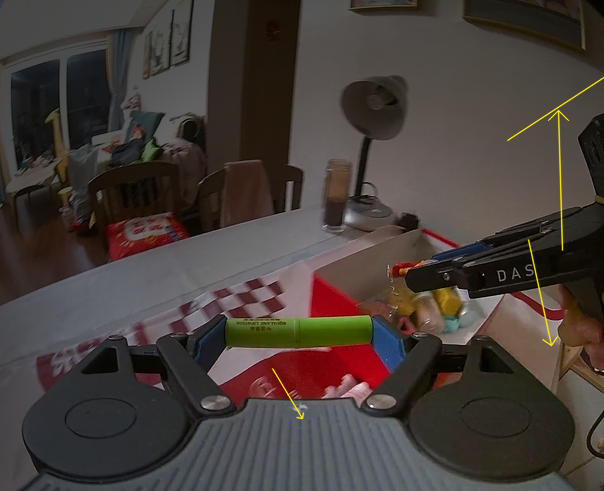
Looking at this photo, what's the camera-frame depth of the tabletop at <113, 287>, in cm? 45.6
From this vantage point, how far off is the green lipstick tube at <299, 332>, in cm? 13.9
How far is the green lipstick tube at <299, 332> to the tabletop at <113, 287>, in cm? 47.8
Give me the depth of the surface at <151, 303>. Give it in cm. 43.8
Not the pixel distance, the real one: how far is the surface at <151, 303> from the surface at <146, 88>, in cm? 393.0
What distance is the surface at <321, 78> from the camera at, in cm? 98.9
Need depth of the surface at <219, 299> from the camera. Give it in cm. 44.9
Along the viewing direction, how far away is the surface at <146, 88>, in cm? 302.1
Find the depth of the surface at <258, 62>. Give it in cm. 187.4
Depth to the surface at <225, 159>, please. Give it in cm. 212.5
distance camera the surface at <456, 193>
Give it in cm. 75.1
